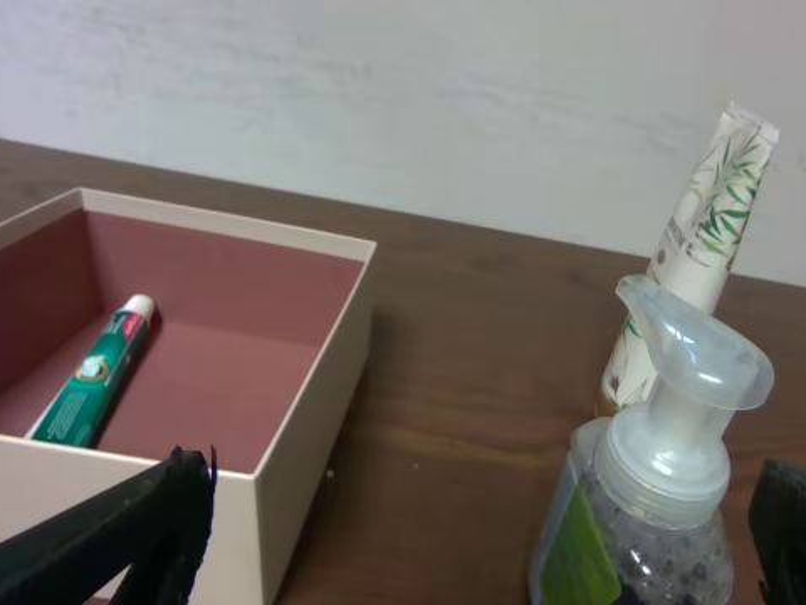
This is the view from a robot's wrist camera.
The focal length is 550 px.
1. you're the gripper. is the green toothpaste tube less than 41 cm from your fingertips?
yes
